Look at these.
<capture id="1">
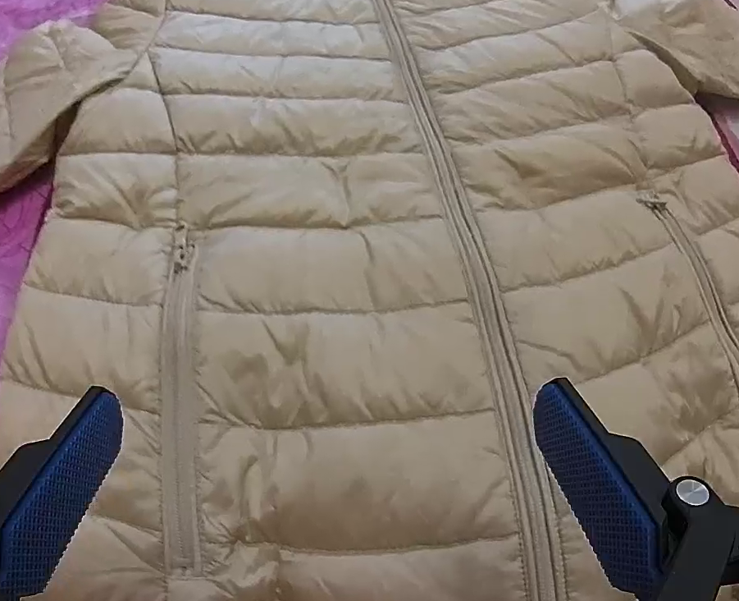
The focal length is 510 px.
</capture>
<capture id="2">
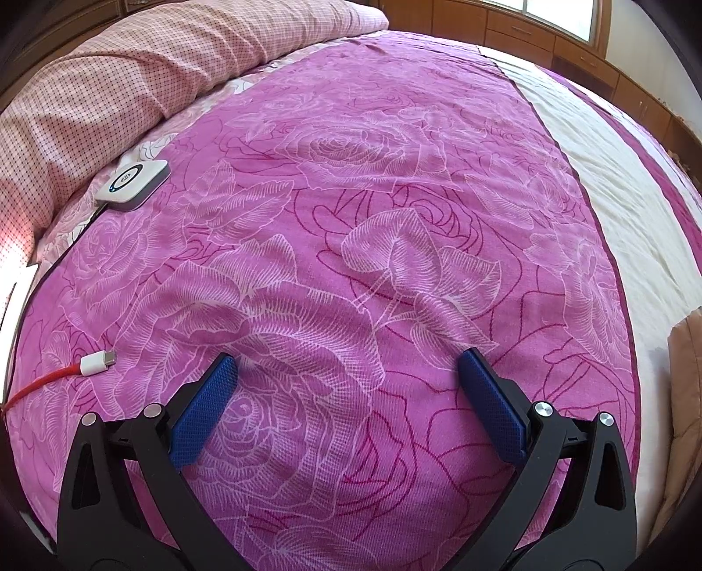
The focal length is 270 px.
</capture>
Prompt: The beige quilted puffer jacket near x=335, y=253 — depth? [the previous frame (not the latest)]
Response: 21.8 centimetres

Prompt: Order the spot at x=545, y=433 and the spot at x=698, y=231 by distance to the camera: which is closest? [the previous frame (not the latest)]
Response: The spot at x=545, y=433

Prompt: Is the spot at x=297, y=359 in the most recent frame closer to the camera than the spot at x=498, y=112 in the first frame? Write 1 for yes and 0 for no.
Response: 1

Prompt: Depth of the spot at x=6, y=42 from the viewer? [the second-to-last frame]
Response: 32.9 centimetres

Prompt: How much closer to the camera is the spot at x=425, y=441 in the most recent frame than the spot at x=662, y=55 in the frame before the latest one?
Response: 21.6 centimetres

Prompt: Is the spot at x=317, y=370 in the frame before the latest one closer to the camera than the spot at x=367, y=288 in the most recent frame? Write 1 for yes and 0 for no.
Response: 0

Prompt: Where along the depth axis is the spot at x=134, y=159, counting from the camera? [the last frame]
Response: 21.0 centimetres

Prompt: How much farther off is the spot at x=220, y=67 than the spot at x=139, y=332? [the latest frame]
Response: 18.4 centimetres

